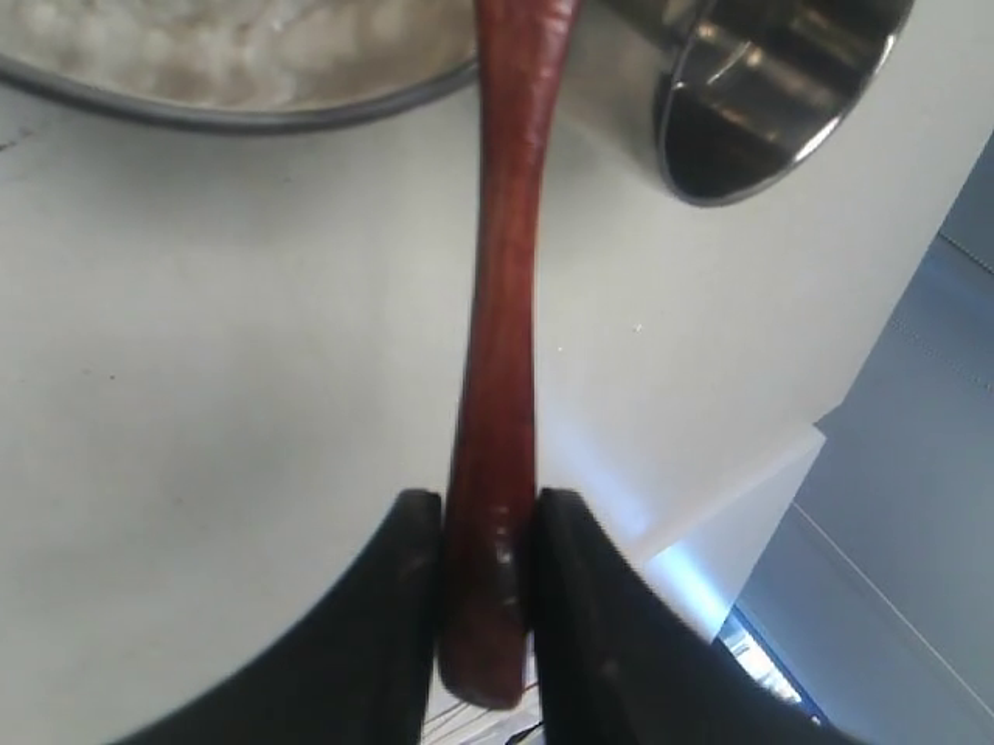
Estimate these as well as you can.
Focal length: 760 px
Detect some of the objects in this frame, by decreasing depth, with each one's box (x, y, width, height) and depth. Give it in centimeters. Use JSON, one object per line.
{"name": "stainless steel cup", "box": [565, 0, 348, 205], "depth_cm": 17.5}
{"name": "metal-rimmed bowl", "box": [0, 0, 475, 133], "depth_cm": 11.6}

